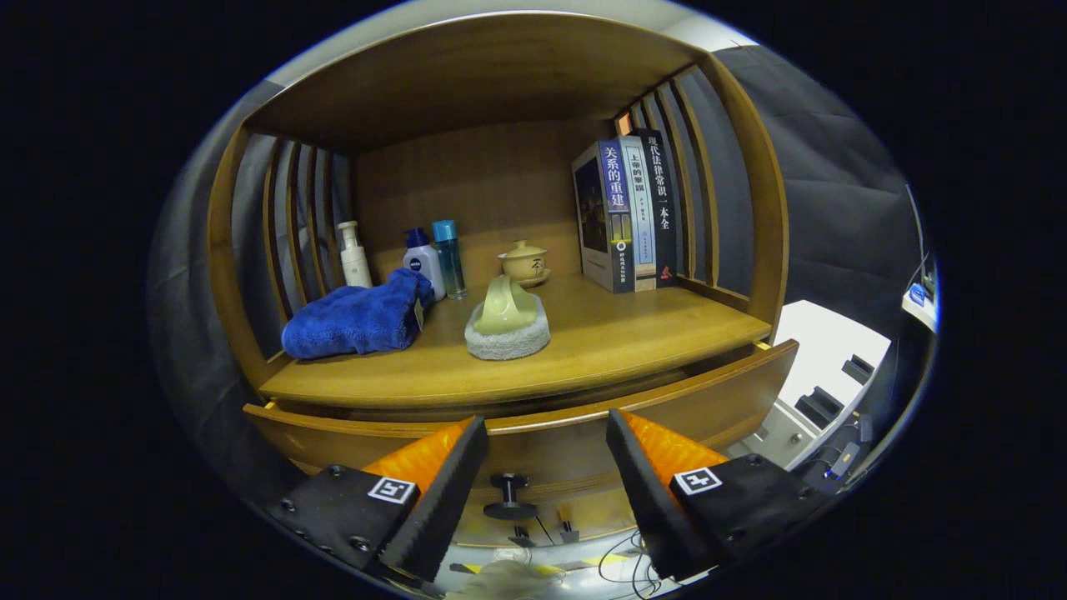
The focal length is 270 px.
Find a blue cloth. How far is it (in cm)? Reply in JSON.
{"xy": [357, 322], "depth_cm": 22.9}
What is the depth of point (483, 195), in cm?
46.4
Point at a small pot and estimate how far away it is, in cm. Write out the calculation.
Pixel: (523, 265)
Edge pixels: (501, 260), (544, 260)
Span in the image = 544 - 501 = 43 px
Real span ~ 7.1 cm
Depth = focal length * real span / span in the image = 270 * 7.1 / 43 = 44.6 cm
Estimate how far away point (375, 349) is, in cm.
25.1
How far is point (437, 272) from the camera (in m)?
0.43
